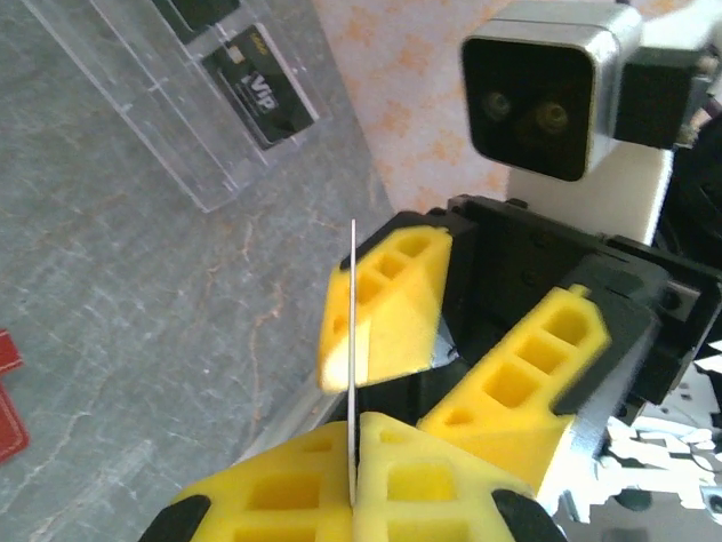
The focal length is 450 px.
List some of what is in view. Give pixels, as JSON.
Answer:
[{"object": "dark card", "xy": [352, 328]}]

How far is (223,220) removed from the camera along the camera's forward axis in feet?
1.304

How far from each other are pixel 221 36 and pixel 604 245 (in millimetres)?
316

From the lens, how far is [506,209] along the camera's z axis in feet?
0.523

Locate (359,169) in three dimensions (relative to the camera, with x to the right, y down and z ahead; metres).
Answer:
(-0.003, -0.143, 0.636)

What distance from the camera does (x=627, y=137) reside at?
12.4 centimetres

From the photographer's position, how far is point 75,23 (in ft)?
1.035

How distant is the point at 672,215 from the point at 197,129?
0.341 m

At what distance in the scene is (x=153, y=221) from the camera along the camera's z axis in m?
0.337

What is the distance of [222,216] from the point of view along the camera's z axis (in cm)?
39.7

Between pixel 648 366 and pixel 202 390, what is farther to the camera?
pixel 202 390

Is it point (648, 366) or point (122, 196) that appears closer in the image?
point (648, 366)

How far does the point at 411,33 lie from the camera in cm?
64.6

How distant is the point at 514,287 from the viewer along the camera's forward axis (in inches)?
6.38

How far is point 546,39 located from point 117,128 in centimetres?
31.5

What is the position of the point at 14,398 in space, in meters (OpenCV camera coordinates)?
(-0.189, 0.069, 0.240)

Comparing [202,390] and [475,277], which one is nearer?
[475,277]
